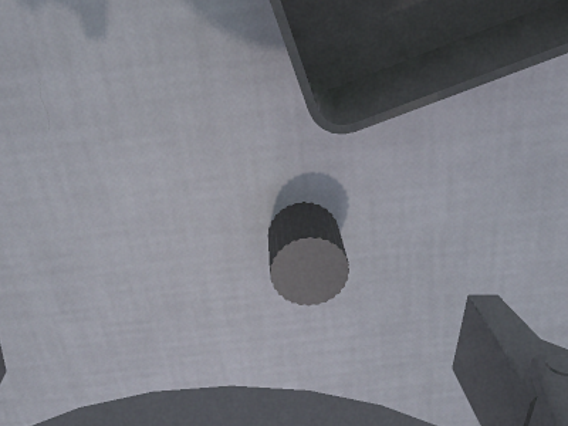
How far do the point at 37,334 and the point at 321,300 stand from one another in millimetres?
116

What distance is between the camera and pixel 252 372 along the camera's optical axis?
9.67 inches

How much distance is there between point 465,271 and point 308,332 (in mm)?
63

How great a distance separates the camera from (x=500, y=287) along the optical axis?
23.3 centimetres

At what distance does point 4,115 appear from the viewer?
7.75 inches

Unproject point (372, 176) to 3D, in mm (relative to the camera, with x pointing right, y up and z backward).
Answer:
(30, 12, -212)

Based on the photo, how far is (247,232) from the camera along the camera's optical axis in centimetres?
21.9

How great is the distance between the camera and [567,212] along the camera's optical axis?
221 millimetres

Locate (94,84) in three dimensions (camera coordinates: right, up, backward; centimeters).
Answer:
(-6.0, 4.1, -19.4)

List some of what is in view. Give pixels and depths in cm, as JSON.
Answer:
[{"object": "cap", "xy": [307, 254], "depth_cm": 19.3}]

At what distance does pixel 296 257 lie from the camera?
19.3 centimetres

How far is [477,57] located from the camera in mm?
171

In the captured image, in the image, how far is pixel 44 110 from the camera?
0.197m
